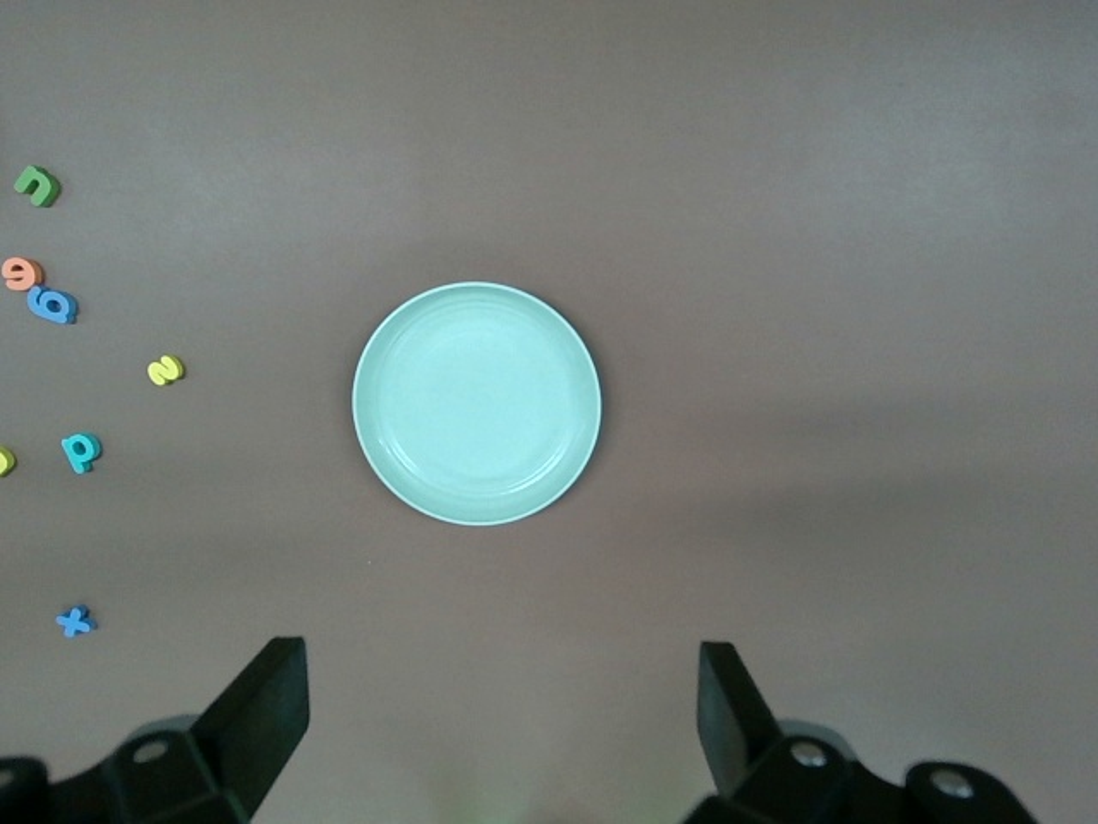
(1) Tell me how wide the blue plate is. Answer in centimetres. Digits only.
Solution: 19.9
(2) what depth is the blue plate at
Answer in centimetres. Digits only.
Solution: 55.0
